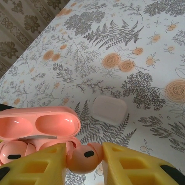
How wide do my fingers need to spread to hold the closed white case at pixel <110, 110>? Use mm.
around 58 mm
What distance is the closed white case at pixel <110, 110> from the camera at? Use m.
around 0.244 m
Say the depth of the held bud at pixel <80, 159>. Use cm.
around 8.3 cm
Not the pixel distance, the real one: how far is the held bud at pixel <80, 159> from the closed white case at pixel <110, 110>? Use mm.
around 167 mm
